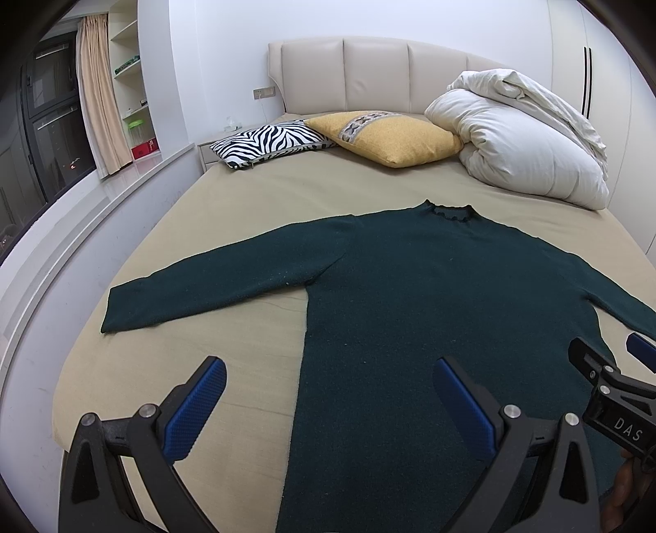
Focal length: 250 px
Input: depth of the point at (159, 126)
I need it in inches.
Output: Its depth is about 52.1 in.
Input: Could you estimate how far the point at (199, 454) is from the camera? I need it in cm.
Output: Depth: 17.3 cm.
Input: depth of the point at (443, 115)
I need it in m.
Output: 0.643 m or so.
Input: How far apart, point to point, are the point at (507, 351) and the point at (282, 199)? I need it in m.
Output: Around 0.468 m.
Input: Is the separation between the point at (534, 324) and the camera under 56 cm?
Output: Yes.
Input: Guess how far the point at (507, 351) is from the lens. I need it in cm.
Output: I'd say 22.7 cm.
